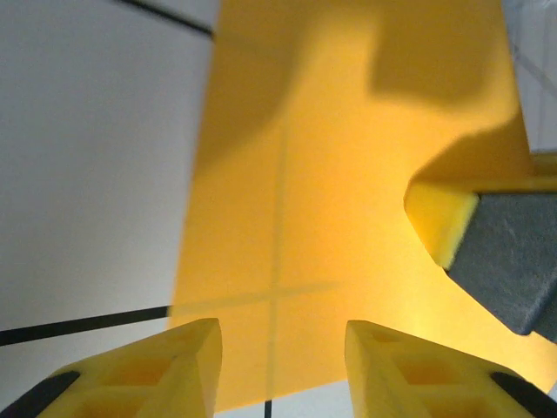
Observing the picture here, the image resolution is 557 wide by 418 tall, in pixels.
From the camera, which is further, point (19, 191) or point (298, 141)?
point (298, 141)

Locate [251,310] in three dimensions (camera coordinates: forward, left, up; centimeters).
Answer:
(14.1, 1.1, -4.1)

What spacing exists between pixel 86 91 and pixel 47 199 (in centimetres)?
3.3

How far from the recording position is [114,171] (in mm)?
106

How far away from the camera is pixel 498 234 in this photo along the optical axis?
0.12 meters

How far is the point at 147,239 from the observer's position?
113mm

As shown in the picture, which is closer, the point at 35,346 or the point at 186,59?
the point at 35,346

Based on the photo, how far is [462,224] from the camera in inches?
5.13

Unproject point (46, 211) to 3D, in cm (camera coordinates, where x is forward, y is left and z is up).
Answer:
(9.5, 6.4, 0.0)

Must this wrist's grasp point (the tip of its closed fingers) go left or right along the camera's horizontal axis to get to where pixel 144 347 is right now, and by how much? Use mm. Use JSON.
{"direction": "left", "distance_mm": 30}

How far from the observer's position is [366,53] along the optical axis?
0.17m

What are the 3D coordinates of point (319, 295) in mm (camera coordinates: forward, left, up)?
(166, -21, -41)

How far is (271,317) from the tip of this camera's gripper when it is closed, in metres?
0.06

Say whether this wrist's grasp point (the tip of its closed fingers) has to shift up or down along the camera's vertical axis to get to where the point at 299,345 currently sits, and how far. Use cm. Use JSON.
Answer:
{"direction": "down", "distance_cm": 2.8}

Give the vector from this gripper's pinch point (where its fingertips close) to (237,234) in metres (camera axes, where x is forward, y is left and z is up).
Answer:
(0.042, 0.017, 0.025)

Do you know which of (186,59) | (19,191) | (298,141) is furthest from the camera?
(298,141)

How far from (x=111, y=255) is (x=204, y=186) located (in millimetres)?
39

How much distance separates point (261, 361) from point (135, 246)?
7.5 centimetres

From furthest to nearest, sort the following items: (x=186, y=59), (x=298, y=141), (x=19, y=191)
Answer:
(x=298, y=141), (x=186, y=59), (x=19, y=191)

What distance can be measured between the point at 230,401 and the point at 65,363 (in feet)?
0.21

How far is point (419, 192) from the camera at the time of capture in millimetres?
159

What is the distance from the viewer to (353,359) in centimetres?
8.6

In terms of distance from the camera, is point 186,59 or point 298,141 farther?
point 298,141

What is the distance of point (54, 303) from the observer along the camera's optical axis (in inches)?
3.82

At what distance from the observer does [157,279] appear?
0.12 meters

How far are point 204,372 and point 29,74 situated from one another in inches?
3.51

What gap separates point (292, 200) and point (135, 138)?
0.07 m
